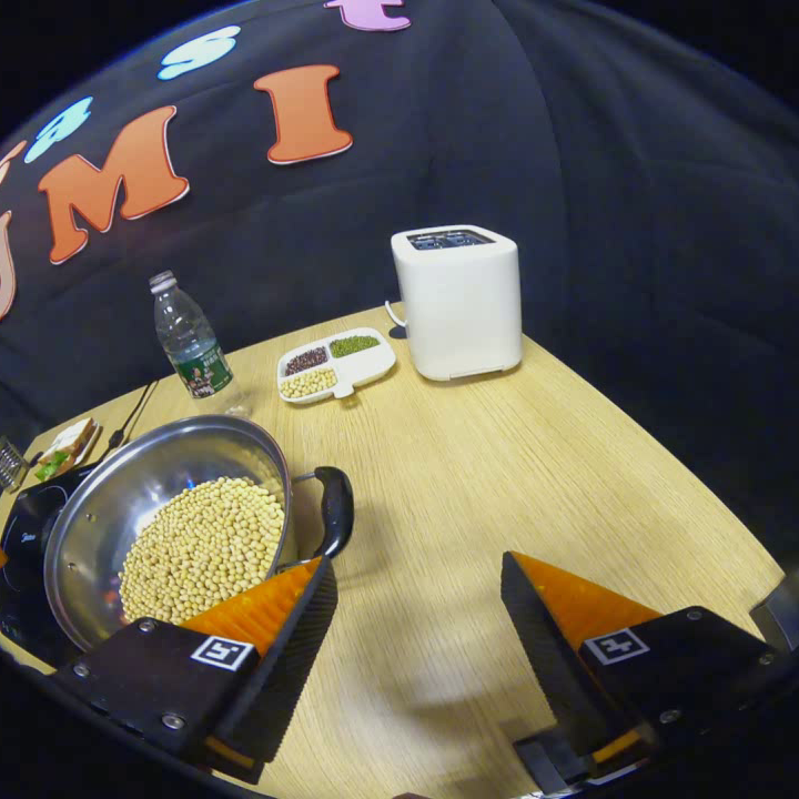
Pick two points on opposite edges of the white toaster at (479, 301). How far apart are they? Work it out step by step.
Real size ≈ 12.0 cm
Endpoints: (403, 306), (521, 299)
Size in the image = √((521 − 403)² + (306 − 299)²) = 118 px
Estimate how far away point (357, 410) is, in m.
0.384
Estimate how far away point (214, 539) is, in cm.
24.6
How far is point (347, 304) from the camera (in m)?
0.736
